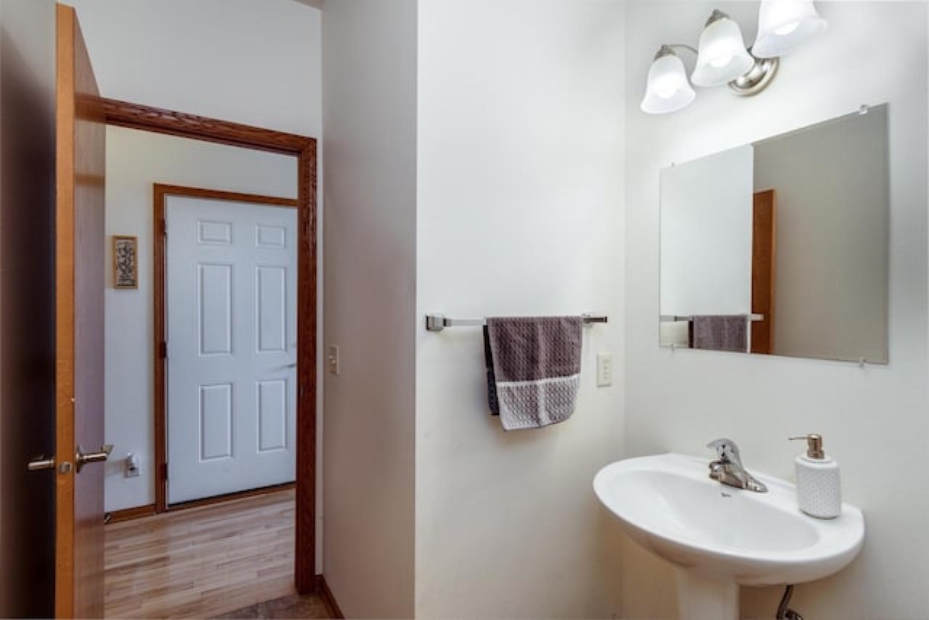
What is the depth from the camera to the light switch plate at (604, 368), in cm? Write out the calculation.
Edge pixels: (604, 352), (604, 387)
Real size across the view ≈ 12.6 cm
Apparent size = 387 − 352 = 35 px
Focal length ≈ 440 px
Distance = focal length × real size / apparent size = 440 × 12.6 / 35 = 158.4 cm
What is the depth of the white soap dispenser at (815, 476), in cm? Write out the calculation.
Edge pixels: (812, 433), (824, 519)
Real size across the view ≈ 19.8 cm
Apparent size = √((824 − 812)² + (519 − 433)²) = 87 px
Distance = focal length × real size / apparent size = 440 × 19.8 / 87 = 100.1 cm
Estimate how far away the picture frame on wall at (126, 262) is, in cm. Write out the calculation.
Edge pixels: (124, 235), (125, 289)
Real size across the view ≈ 32.2 cm
Apparent size = √((125 − 124)² + (289 − 235)²) = 54 px
Distance = focal length × real size / apparent size = 440 × 32.2 / 54 = 262.4 cm
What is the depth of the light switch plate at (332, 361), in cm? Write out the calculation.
Edge pixels: (332, 344), (332, 374)
Real size across the view ≈ 12.7 cm
Apparent size = 374 − 344 = 30 px
Distance = focal length × real size / apparent size = 440 × 12.7 / 30 = 186.3 cm
